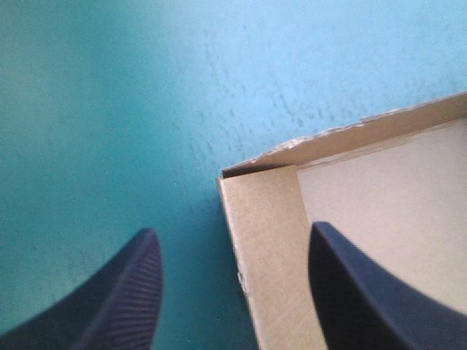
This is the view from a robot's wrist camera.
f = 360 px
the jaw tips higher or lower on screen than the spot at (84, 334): higher
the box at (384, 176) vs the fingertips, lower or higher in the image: higher
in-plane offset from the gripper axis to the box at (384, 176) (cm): right 13.1 / down 5.3
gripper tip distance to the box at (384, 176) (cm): 23.0
